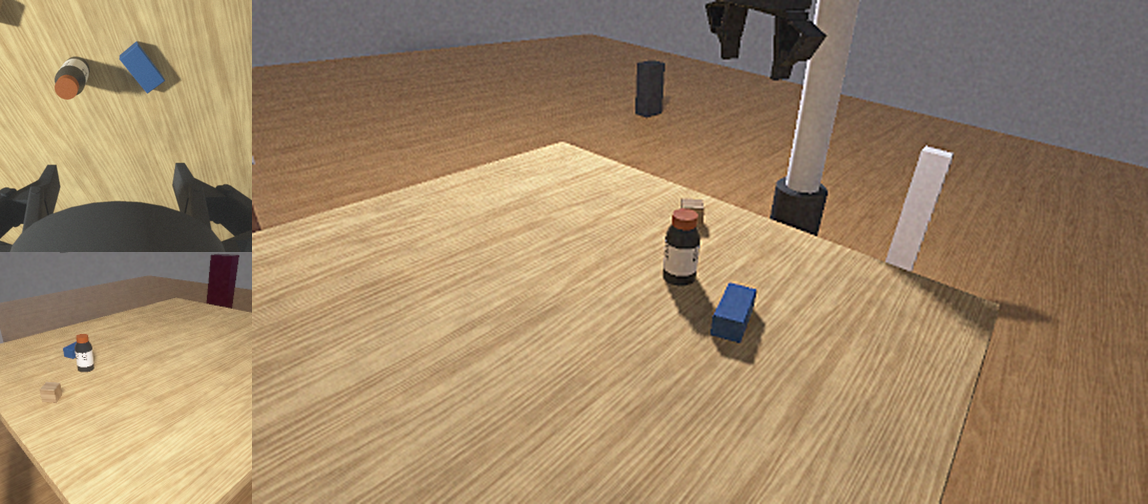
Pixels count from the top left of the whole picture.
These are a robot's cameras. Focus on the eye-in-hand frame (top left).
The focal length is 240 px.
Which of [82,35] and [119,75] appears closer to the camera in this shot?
[82,35]

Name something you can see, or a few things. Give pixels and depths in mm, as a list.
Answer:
- bottle (71, 77): 306 mm
- block (141, 67): 357 mm

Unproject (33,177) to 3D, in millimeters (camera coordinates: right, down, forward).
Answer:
(-195, 108, 494)

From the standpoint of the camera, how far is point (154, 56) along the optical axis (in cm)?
37.7

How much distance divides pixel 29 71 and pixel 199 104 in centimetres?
29.3

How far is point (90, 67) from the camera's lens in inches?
15.06

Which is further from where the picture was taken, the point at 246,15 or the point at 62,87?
the point at 246,15

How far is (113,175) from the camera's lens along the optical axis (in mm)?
496

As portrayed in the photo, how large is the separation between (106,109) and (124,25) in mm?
142

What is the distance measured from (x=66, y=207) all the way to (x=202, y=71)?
0.408 meters

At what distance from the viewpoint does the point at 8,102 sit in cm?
40.9

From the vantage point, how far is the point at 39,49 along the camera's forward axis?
1.201 ft

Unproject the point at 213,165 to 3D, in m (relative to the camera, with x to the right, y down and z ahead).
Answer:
(0.177, 0.079, 0.488)

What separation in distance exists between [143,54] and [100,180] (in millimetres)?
281

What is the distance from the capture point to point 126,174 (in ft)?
1.626

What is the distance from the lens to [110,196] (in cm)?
52.6

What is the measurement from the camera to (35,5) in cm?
33.6
